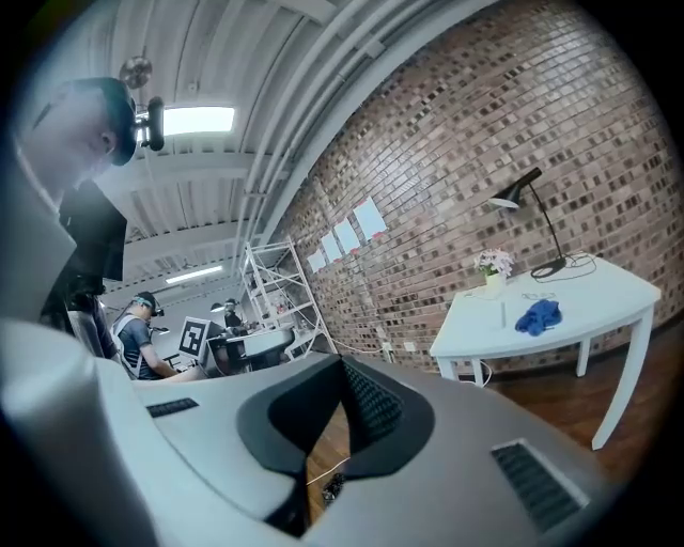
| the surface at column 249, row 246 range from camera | 1.78m |
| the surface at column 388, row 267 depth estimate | 1.24m |
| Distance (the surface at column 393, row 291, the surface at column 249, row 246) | 1.68m |
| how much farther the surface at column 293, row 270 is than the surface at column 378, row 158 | 1.35m |
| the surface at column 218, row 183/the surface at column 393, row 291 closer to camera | the surface at column 393, row 291 |
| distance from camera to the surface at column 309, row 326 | 2.26m |
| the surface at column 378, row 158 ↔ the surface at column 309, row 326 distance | 2.18m |
